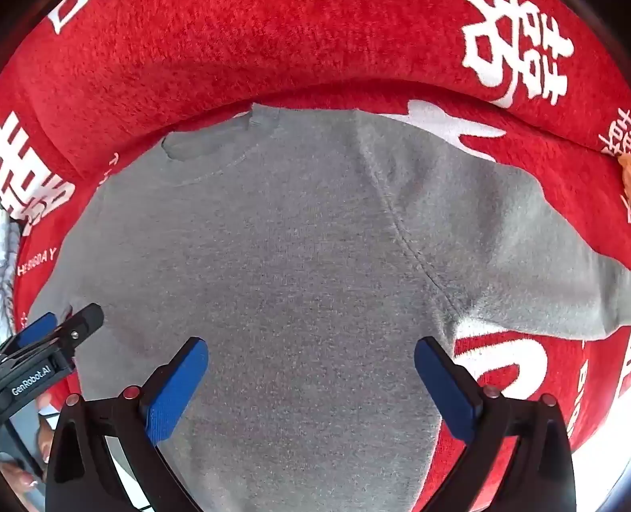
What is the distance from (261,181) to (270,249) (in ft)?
0.219

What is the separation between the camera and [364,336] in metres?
0.161

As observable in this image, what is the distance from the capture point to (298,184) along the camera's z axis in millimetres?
203

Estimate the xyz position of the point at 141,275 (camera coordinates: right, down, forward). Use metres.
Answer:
(-0.175, 0.018, 0.203)

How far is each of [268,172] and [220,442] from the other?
241 millimetres

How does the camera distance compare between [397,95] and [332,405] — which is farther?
[397,95]

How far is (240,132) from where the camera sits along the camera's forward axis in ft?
0.777

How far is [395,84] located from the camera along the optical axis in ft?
0.732

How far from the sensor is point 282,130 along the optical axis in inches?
8.78

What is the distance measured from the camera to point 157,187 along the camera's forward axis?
0.235m

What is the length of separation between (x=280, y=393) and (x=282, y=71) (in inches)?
10.98

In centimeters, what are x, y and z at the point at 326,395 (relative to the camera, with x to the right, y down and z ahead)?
(0.8, 9.8, 15.3)

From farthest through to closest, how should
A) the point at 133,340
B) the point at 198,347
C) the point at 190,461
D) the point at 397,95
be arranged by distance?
the point at 397,95
the point at 133,340
the point at 190,461
the point at 198,347

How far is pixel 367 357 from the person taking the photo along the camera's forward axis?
157 millimetres

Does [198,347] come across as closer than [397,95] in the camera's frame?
Yes

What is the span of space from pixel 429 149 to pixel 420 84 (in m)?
0.105

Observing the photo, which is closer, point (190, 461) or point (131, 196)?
point (190, 461)

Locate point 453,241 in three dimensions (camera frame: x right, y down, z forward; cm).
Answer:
(10.6, -1.2, 16.8)

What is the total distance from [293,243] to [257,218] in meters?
0.039

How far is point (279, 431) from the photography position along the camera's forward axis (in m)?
0.149

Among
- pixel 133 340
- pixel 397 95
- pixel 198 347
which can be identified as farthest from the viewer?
pixel 397 95

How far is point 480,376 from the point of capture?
14.1 centimetres

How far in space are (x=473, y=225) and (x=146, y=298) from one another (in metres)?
0.300
